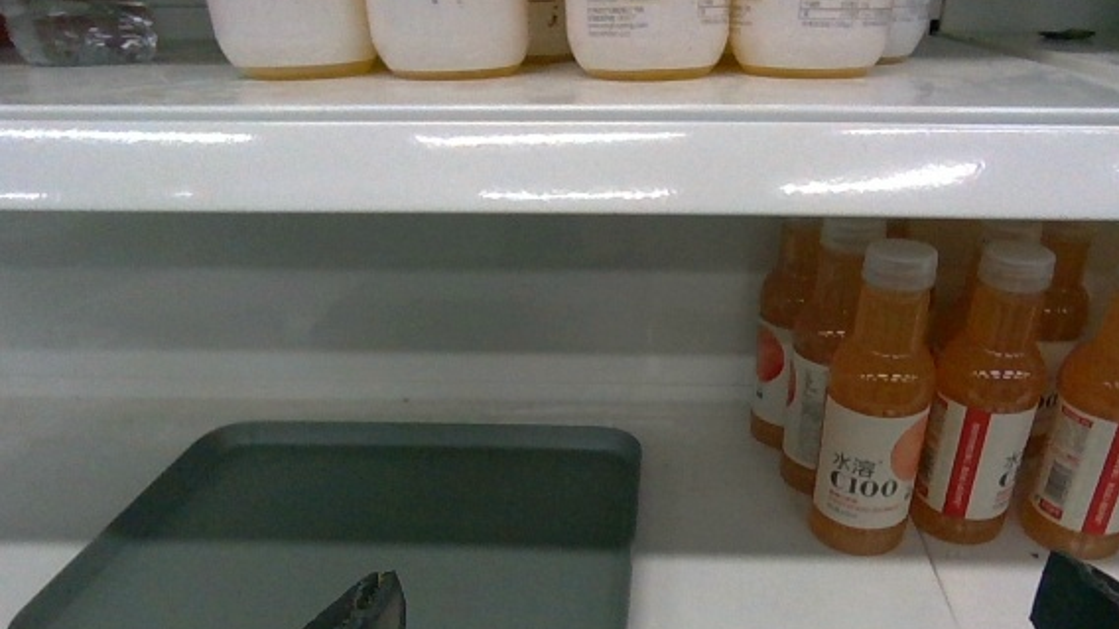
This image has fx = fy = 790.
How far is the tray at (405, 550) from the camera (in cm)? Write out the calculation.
Real span ≈ 34.5 cm
Opposite edges: (94, 542), (629, 557)
Span in pixels = √((629 - 94)² + (557 - 542)²) = 535 px
Depth = focal length · real span / span in pixels = 790 · 34.5 / 535 = 50.9 cm
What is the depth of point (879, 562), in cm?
50.0
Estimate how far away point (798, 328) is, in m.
0.532
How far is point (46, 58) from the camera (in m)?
0.379
